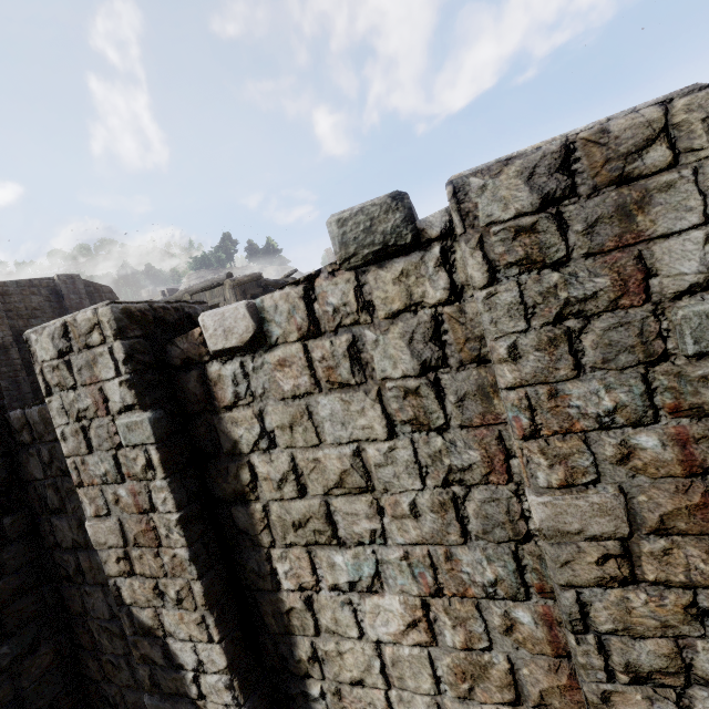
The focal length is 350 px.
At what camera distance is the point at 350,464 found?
10.1 feet

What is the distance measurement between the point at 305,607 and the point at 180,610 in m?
1.21

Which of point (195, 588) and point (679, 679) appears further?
point (195, 588)

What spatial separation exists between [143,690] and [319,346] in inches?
202

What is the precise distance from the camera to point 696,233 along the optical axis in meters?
1.81

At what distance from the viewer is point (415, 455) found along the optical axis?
287 cm

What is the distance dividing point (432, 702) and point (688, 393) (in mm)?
3334

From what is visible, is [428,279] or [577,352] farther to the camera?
[428,279]

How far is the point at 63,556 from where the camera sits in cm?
460

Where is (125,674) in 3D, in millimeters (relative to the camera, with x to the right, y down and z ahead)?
(-2929, 4092, 4539)

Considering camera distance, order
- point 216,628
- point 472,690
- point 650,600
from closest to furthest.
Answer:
point 650,600
point 472,690
point 216,628

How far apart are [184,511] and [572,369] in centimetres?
342

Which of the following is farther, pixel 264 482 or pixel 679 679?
pixel 264 482

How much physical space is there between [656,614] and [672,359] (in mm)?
1544

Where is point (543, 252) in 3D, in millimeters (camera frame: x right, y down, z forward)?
(1084, -588, 2035)

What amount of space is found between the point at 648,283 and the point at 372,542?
276 cm

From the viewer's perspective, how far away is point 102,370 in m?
3.29

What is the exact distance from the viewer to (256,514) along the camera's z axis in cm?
347

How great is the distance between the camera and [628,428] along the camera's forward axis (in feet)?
6.66

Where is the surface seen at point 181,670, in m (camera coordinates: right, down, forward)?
(-1.74, 3.18, 3.56)

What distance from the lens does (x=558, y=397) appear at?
212cm

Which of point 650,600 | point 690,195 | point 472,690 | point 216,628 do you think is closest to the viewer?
point 690,195

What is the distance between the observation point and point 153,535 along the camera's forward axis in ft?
11.2
